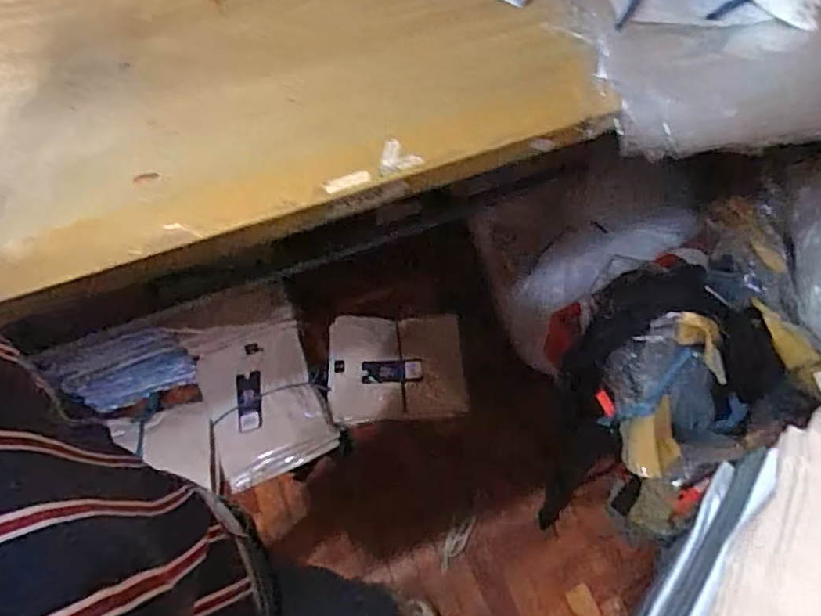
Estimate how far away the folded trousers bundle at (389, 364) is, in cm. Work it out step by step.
Endpoints: (327, 375), (465, 376)
Physical size ~ 28.2 cm
Size in the image = sqrt((465 - 327)**2 + (376 - 375)**2) = 138 px
Focal length ~ 610 px
Distance from the camera = focal length * physical size / size in the image = 610 * 28.2 / 138 = 124.7 cm
